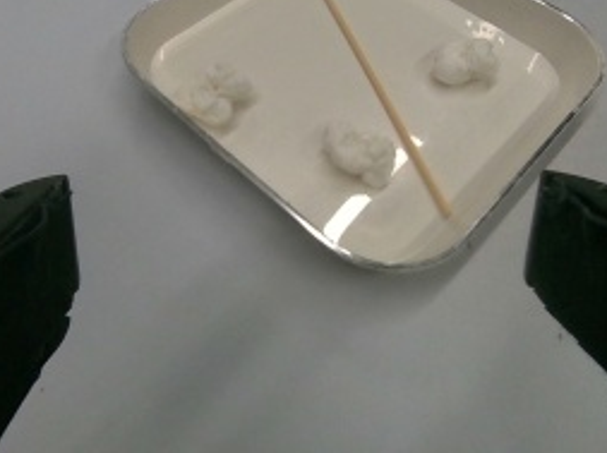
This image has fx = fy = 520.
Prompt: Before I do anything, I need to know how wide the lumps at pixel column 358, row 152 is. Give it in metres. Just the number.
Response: 0.023

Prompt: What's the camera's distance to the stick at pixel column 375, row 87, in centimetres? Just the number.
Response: 21.0

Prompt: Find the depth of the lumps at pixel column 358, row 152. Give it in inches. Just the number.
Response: 7.1

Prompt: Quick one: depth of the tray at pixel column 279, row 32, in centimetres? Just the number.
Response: 22.8

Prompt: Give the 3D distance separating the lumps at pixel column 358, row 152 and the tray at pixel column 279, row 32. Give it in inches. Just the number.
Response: 3.0

